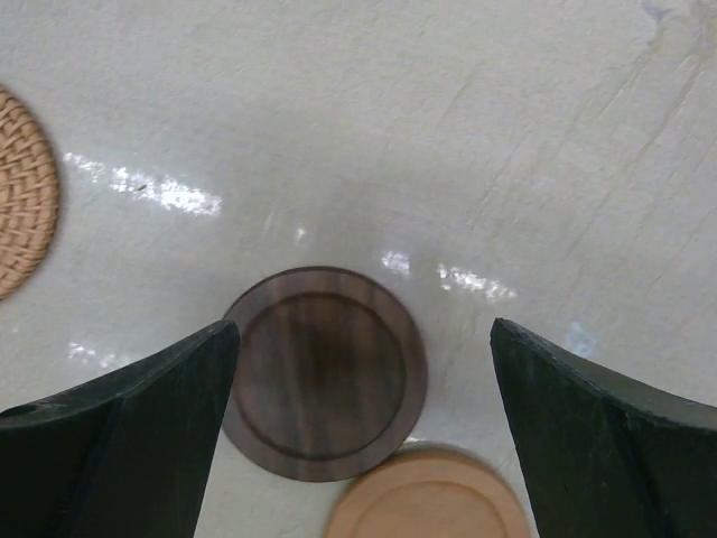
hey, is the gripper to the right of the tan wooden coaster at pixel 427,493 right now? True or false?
False.
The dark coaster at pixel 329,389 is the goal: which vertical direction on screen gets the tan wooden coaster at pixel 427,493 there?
Up.
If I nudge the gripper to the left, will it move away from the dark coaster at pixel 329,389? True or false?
False.
